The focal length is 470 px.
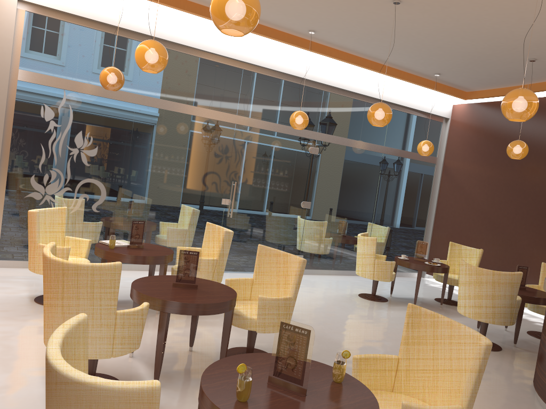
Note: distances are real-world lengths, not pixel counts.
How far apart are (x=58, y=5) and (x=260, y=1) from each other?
2660 mm

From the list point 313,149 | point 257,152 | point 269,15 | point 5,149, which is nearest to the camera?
point 5,149

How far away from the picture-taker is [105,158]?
6.84 metres

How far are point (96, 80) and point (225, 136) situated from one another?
2.10 metres

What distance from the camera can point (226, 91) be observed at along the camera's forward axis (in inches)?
301

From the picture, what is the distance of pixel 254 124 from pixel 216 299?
468 cm

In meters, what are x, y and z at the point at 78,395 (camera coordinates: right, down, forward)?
(-0.61, 0.60, 1.47)

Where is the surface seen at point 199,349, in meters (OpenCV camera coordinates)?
(-0.69, 1.37, 4.45)

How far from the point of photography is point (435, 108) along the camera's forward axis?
9889 millimetres

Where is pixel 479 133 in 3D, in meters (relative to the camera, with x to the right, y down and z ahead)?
(4.16, -1.43, 9.51)

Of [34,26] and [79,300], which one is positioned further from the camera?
[34,26]

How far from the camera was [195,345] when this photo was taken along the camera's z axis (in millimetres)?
4541

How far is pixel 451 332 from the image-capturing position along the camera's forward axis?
2844mm

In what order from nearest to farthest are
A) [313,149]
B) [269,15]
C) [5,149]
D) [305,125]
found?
1. [5,149]
2. [269,15]
3. [305,125]
4. [313,149]

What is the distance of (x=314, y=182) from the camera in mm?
8707

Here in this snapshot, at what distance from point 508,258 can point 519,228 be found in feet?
1.93

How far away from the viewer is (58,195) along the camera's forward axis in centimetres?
659

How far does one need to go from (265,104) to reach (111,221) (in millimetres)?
3165

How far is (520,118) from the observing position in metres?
4.11

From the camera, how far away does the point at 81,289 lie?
9.85 feet

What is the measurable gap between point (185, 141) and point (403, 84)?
4585mm

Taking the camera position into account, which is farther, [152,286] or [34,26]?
[34,26]

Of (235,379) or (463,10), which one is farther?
(463,10)
